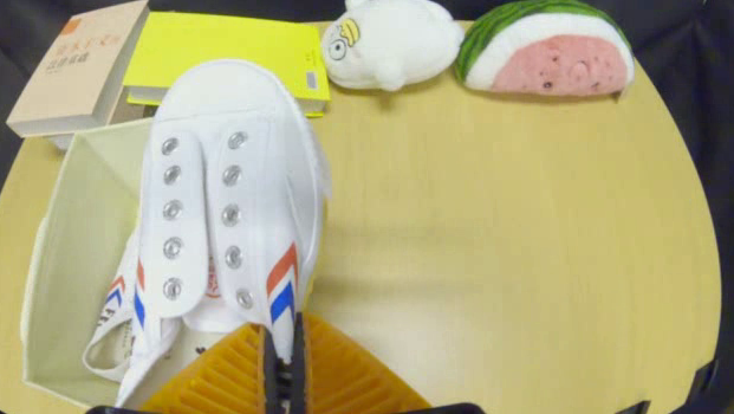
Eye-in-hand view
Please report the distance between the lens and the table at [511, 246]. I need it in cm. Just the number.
36.0
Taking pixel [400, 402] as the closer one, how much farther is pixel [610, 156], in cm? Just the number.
31.2
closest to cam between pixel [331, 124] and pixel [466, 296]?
pixel [466, 296]
